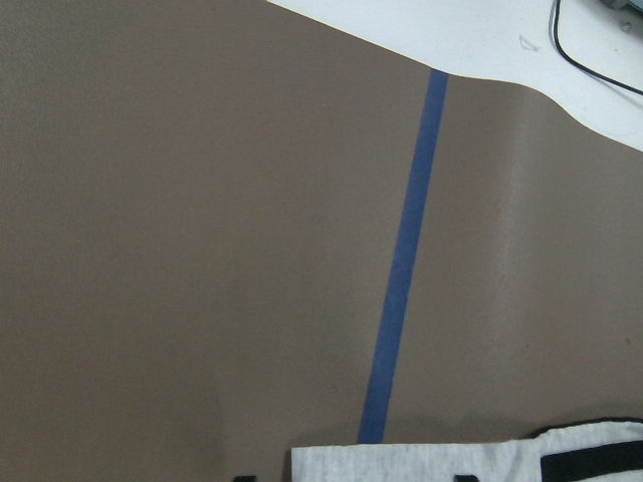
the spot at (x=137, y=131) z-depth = 20.1 centimeters
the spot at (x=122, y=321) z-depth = 17.5 centimeters
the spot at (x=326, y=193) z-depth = 21.3 centimeters
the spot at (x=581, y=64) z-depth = 44.1 centimeters
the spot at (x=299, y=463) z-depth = 17.3 centimeters
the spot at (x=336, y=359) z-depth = 19.1 centimeters
